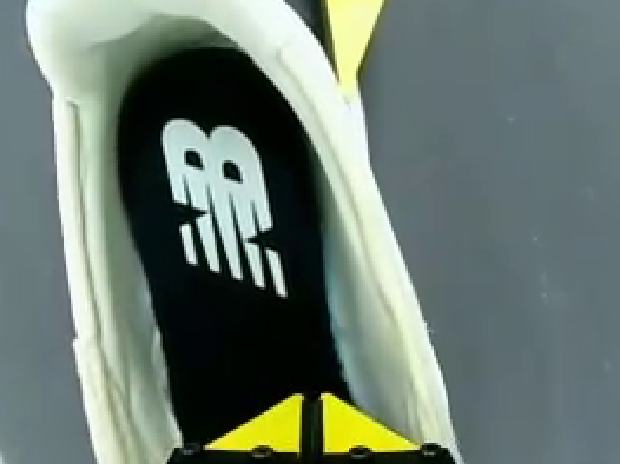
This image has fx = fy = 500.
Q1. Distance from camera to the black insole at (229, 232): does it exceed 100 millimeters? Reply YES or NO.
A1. YES.

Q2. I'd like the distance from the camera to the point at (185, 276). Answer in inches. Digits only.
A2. 5.9

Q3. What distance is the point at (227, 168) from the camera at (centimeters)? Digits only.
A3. 14.8

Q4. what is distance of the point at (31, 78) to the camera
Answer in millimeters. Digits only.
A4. 189

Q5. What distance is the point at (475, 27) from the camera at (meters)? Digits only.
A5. 0.181

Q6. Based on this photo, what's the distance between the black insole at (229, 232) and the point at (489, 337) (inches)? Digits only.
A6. 4.5

